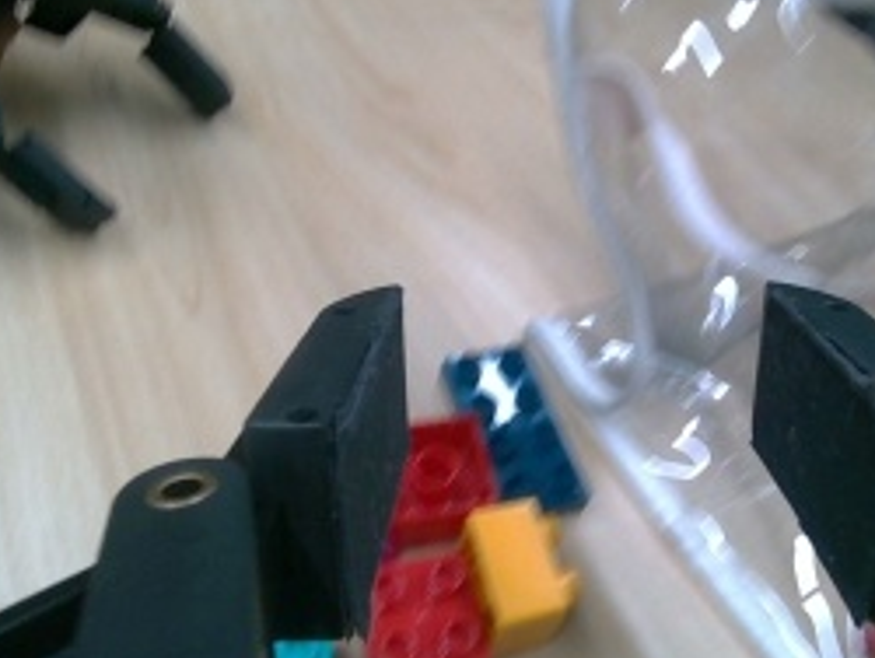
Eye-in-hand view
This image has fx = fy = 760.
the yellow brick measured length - 3.9 cm.
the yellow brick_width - 2.0 cm.
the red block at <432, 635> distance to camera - 19.7 cm.
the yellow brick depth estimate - 19.8 cm.
